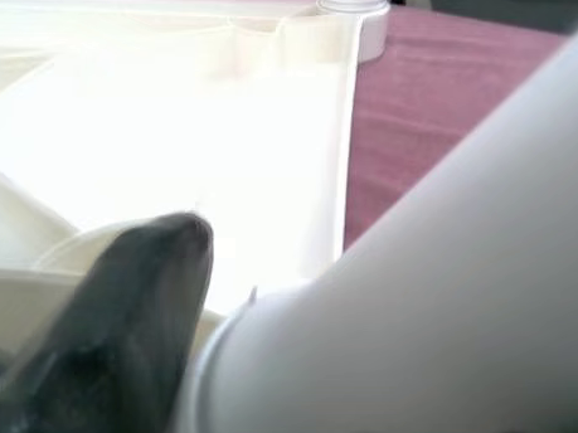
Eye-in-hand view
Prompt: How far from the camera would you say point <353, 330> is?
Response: 6.6 cm

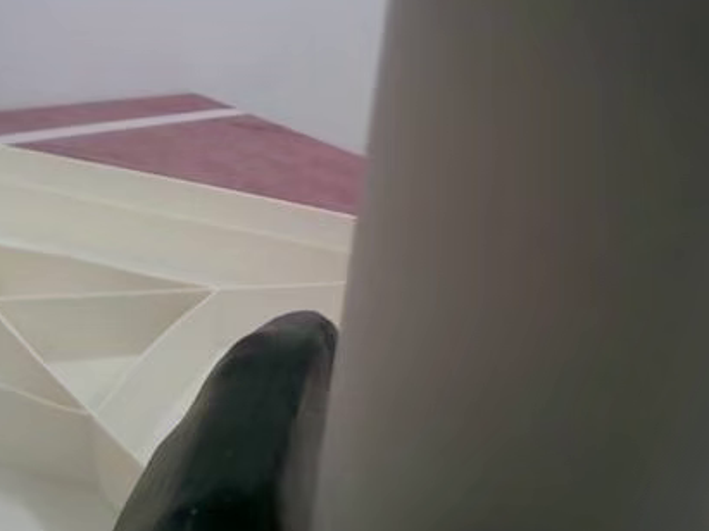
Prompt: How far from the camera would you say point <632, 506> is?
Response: 5.9 cm

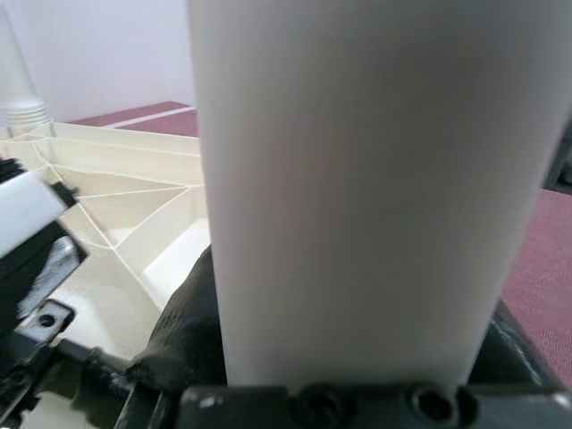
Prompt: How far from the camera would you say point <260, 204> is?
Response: 5.8 cm

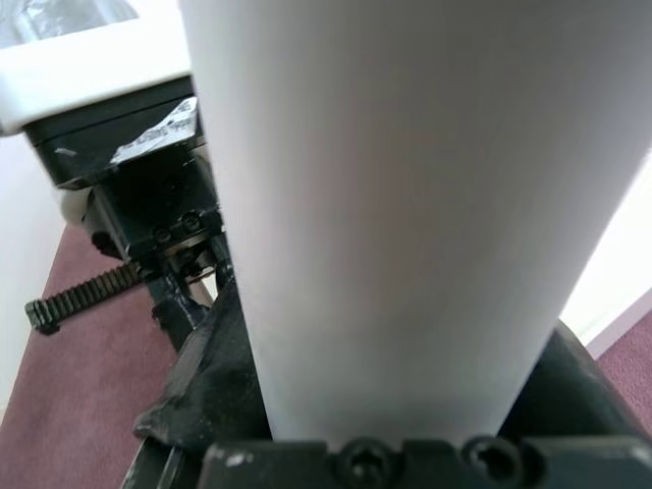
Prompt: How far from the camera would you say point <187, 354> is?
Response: 6.8 cm

